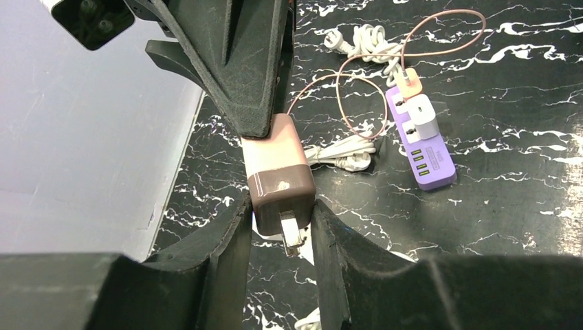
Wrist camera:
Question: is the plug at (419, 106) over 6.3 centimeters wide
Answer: Nope

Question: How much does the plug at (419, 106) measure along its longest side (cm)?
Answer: 5.7 centimeters

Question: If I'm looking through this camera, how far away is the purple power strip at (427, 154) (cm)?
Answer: 39.4 centimeters

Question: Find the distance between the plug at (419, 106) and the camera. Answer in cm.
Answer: 37.4 centimeters

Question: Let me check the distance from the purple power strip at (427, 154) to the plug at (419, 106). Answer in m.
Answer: 0.065 meters

